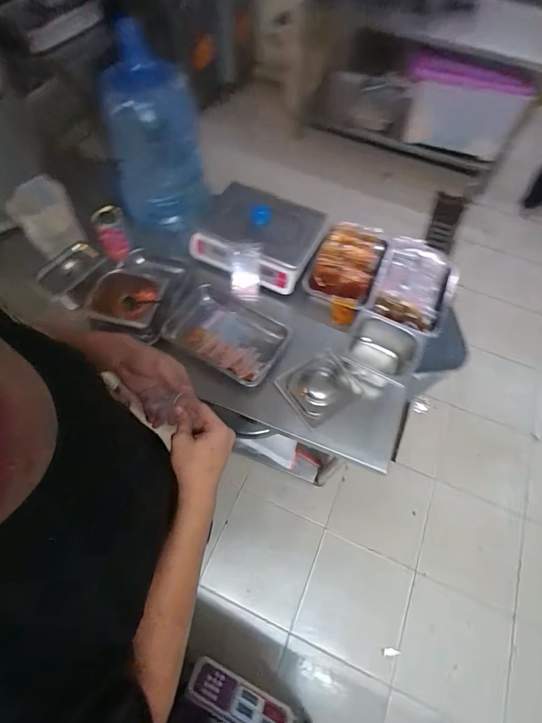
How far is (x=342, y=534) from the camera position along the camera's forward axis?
152.0 cm

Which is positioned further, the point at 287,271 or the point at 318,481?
the point at 318,481

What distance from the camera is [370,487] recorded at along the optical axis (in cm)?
160.9

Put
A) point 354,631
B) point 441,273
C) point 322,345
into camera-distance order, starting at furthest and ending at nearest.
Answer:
point 354,631
point 441,273
point 322,345

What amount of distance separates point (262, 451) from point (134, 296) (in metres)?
0.776

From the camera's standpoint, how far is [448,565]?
1540 mm

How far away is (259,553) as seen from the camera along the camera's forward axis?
153.7 cm

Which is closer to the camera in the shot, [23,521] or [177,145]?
[23,521]

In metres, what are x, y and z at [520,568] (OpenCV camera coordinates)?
(1.053, 0.875, 1.535)

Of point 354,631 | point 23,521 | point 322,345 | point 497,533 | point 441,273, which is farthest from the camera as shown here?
point 497,533

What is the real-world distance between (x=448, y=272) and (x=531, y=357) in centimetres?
129.7

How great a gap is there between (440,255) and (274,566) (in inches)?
52.49

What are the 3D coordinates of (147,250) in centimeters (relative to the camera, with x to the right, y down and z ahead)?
(-36.0, -32.2, 105.7)

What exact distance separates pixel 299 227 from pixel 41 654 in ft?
3.285

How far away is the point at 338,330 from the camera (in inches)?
39.62

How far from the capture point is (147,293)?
972mm

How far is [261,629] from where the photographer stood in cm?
138.0

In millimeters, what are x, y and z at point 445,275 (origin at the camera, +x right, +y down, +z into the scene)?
(517, -256, 1081)

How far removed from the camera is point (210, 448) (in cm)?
49.9

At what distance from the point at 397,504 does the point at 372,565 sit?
28.1cm

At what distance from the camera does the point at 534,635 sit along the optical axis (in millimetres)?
1483

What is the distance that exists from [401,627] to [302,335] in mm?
1247

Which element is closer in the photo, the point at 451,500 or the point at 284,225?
the point at 284,225
